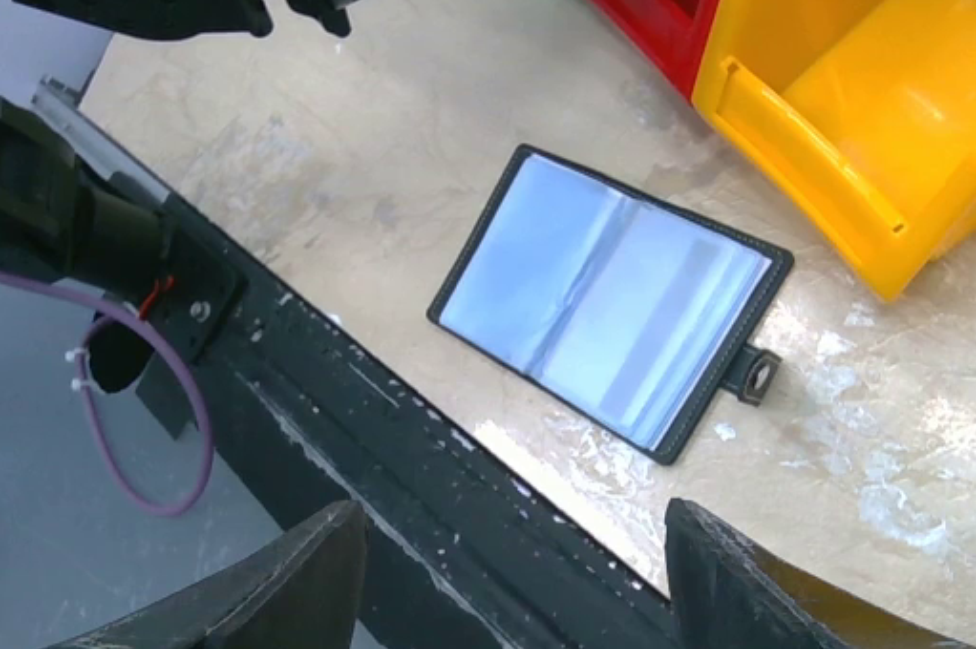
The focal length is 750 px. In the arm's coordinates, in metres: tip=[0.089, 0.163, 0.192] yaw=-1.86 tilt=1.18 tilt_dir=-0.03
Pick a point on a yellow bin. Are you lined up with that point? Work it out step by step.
Yellow bin: at (908, 92)
Going straight down, the gripper lands at: (751, 559)
Error right in the picture ~ 0.077 m
Error up in the picture ~ 0.178 m
Picture right, in the arm's axes = (cos(yaw), sin(yaw)) = (cos(-1.86), sin(-1.86)) = (-0.285, -0.958)
Picture up, in the arm's axes = (-sin(yaw), cos(yaw)) = (0.958, -0.285)
Move = error right * picture right + error up * picture up = 0.077 * (-0.285, -0.958) + 0.178 * (0.958, -0.285) = (0.149, -0.124) m
Target = tip + move = (0.089, 0.163) + (0.149, -0.124) = (0.238, 0.039) m
Distance to move = sqrt(0.149**2 + (-0.124)**2) = 0.194 m
Lined up (within 0.02 m)? 0.194 >= 0.02, so no
